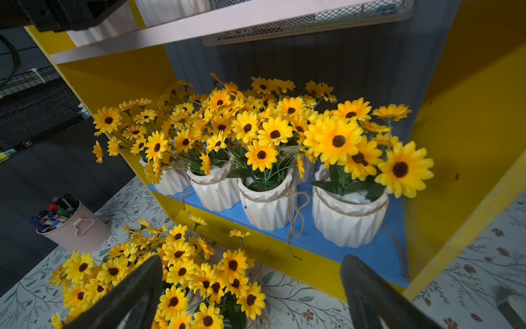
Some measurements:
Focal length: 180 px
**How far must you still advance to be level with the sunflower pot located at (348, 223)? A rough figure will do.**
Roughly 11 cm.

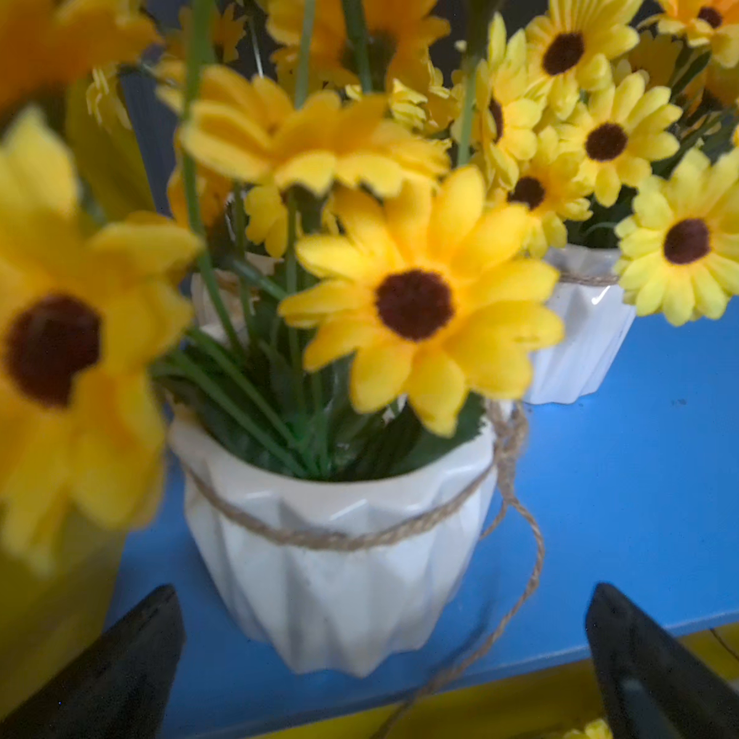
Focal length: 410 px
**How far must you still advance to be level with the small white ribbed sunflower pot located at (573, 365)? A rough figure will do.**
Roughly 12 cm.

